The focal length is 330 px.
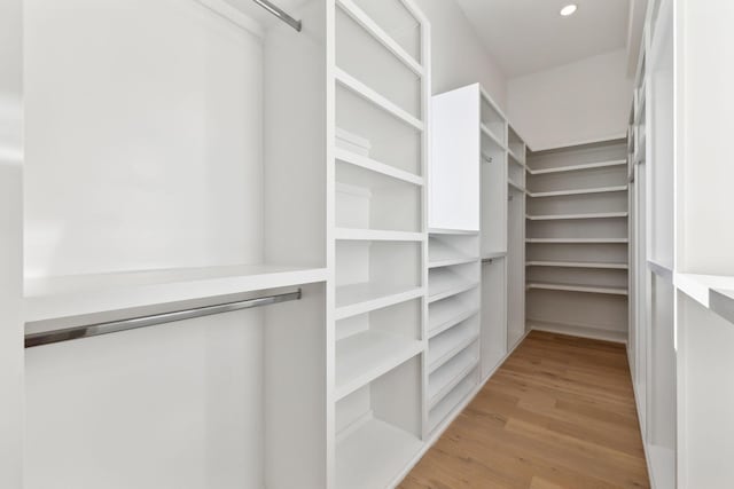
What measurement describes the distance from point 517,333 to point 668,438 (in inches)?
72.8

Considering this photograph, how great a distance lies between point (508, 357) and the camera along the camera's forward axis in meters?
2.68

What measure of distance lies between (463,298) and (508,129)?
60.7 inches

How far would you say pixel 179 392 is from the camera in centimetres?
101

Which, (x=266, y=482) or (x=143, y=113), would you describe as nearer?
(x=143, y=113)

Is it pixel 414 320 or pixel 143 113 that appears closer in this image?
pixel 143 113

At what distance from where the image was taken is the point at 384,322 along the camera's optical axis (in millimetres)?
1653

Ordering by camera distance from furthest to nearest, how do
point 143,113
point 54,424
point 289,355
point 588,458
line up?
point 588,458
point 289,355
point 143,113
point 54,424

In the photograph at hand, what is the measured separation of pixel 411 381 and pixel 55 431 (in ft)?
4.10

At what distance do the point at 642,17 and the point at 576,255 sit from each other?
6.80 ft

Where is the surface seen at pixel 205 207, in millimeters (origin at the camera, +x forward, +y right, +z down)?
(1078, -532, -121)

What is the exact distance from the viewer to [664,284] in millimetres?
1273

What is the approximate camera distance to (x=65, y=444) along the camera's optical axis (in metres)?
0.80

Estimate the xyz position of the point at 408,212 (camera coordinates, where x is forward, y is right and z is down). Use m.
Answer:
(1.55, 0.20, -0.15)

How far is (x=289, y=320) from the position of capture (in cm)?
116

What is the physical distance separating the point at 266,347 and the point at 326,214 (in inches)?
22.8

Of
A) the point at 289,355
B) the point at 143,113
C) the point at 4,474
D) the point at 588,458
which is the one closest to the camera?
the point at 4,474

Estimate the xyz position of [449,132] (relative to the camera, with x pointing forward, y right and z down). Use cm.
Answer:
(217, 54, -75)

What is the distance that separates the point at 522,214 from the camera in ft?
10.2

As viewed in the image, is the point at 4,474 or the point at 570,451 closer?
the point at 4,474

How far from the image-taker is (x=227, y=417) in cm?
113

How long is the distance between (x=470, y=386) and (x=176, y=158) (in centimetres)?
202

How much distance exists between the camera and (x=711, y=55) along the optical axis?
0.71 metres
